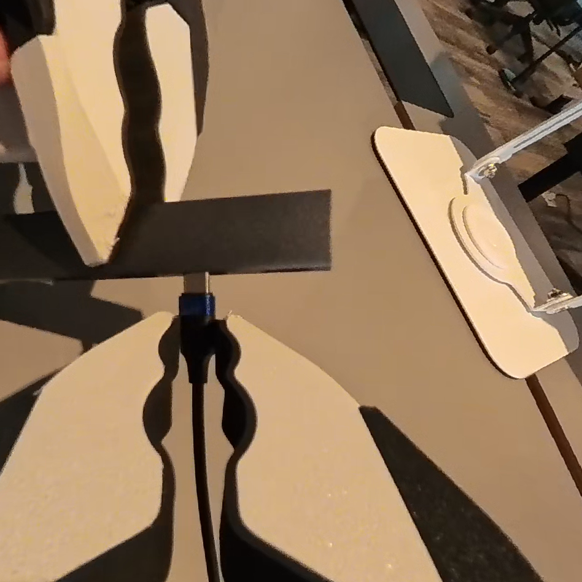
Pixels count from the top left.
Operator: Ranking the spot at pixel (120, 463) and the spot at pixel (22, 579) by distance from the camera, which comes out farther?
Robot: The spot at pixel (120, 463).
Operator: Estimate, in the real 3D scene, the distance from the spot at pixel (103, 118) to the spot at pixel (76, 574).
Robot: 11.3 centimetres.
Operator: From this vantage point, how far off is the spot at pixel (408, 135)?
Robot: 47.5 centimetres.
Operator: Tell me the distance from the viewpoint to the spot at pixel (76, 574).
Robot: 5.6 centimetres.
